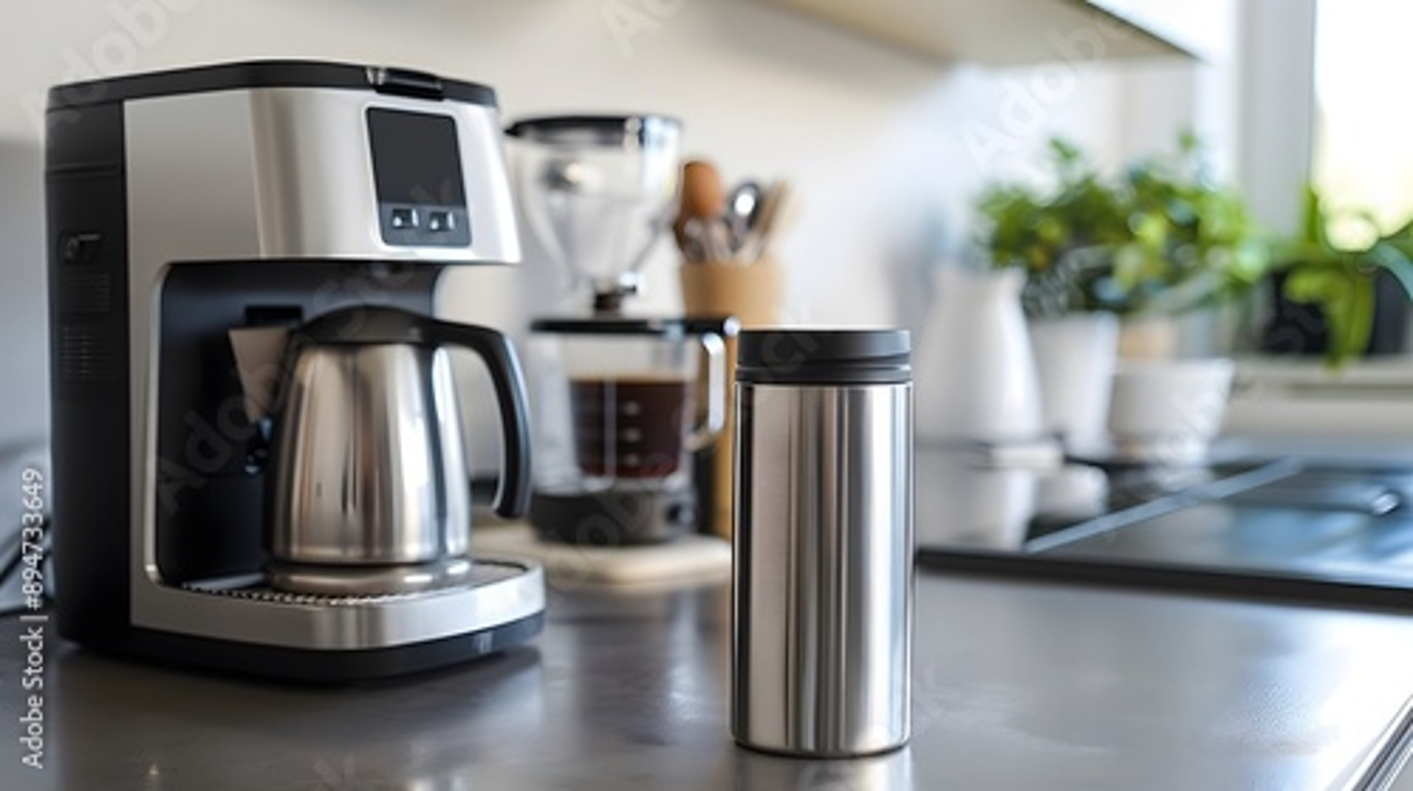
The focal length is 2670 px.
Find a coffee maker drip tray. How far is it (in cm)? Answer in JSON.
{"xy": [365, 580], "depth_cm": 141.5}
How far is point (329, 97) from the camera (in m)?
1.36
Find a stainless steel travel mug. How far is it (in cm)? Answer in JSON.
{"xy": [823, 540], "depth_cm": 123.8}
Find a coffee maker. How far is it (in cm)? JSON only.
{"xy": [176, 396], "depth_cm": 141.9}
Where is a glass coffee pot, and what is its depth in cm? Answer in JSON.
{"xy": [623, 425], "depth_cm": 178.9}
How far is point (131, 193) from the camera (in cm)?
139.9
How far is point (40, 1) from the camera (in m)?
1.54
